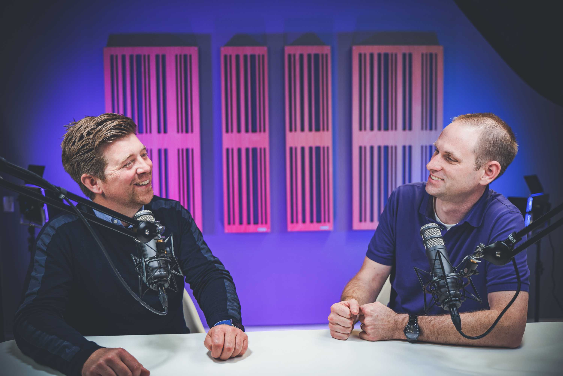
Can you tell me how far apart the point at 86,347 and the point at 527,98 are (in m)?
3.61

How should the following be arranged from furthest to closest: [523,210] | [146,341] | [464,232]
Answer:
1. [523,210]
2. [464,232]
3. [146,341]

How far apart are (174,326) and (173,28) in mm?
2388

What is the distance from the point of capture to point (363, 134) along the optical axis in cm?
310

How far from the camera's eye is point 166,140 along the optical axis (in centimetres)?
305

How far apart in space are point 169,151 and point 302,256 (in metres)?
1.39

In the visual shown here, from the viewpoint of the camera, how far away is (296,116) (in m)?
3.07

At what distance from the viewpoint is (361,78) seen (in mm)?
3080

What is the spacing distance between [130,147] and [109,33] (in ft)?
6.47

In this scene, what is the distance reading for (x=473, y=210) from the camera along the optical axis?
4.93 feet

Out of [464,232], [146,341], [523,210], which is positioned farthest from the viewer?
[523,210]

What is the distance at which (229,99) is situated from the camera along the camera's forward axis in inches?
120

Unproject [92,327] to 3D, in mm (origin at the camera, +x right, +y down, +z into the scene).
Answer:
(-747, 551, 1510)

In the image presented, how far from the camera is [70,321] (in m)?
1.50

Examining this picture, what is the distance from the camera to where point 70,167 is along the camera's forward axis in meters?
1.57

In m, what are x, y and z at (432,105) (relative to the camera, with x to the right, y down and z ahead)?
(1.22, -0.67, 3.10)

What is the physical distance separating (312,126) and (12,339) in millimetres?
2924

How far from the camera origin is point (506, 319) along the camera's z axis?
119 cm

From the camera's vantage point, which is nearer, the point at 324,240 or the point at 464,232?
the point at 464,232

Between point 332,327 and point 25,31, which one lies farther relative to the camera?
point 25,31

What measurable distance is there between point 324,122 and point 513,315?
213 cm

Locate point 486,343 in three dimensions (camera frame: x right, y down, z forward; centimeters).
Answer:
(64, 49, 120)

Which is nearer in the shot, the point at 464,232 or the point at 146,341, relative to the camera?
the point at 146,341
